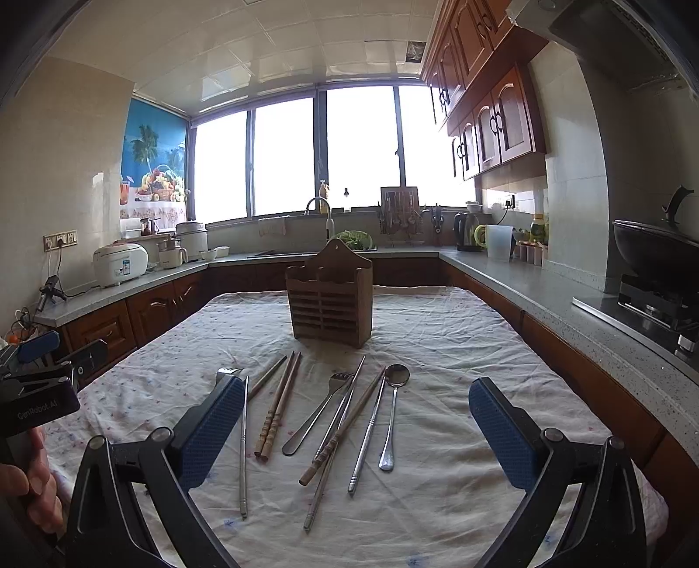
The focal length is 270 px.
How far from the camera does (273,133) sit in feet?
6.62

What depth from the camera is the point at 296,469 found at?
21.3cm

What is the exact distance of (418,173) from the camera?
201.3 cm

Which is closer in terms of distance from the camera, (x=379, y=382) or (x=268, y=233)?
(x=379, y=382)

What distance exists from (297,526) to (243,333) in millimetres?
452

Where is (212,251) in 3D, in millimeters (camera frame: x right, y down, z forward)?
(-1020, -342, 1710)

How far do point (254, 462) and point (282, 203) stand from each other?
89.39 inches

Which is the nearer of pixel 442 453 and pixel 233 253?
pixel 442 453

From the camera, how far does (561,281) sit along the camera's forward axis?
66.6 centimetres

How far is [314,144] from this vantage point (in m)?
2.01

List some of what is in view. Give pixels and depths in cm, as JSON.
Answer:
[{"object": "cloth-covered table", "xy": [459, 350], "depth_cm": 42.8}, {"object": "spoon", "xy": [393, 411], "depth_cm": 29.7}, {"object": "wooden holder", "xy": [330, 302], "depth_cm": 47.1}]

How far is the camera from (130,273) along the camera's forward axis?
109.3cm

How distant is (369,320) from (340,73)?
228.7 cm

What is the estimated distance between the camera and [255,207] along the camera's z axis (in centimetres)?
221.3

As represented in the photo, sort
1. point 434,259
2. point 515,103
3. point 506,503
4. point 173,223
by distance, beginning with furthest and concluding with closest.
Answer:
point 173,223 > point 434,259 > point 515,103 > point 506,503

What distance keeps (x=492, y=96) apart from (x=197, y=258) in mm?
2146

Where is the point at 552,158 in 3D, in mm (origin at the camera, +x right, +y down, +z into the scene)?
(730, -522, 689)

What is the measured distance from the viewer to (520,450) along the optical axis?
0.06m
